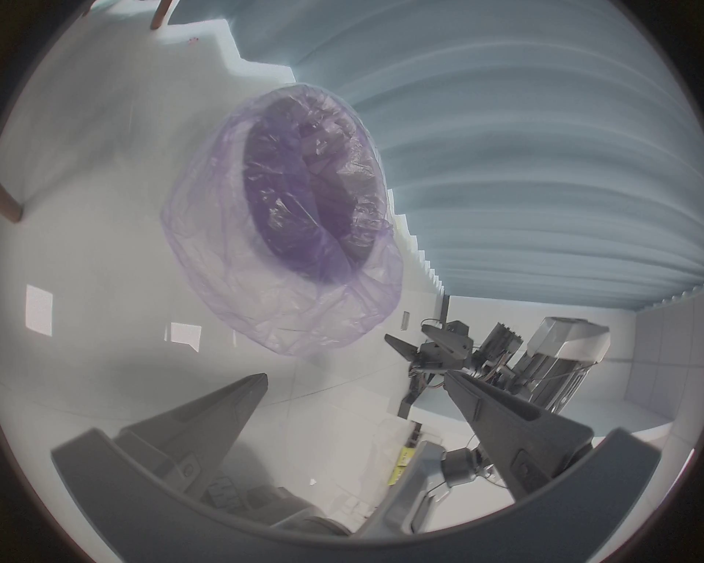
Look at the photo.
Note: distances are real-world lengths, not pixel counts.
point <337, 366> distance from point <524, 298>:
2006 mm
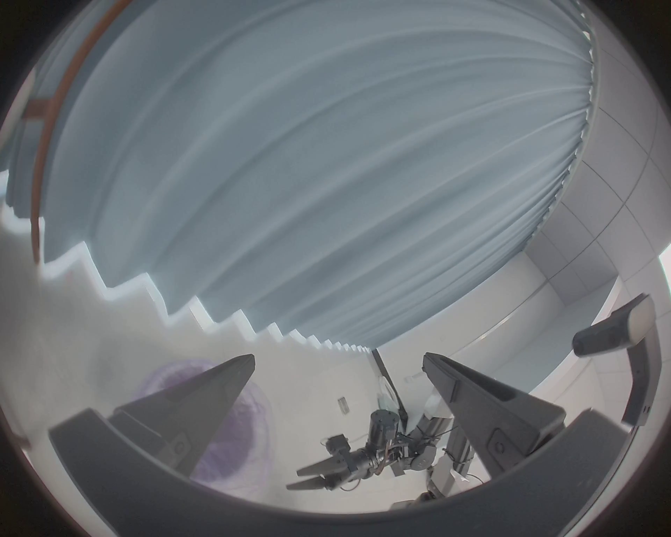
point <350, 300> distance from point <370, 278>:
138 mm
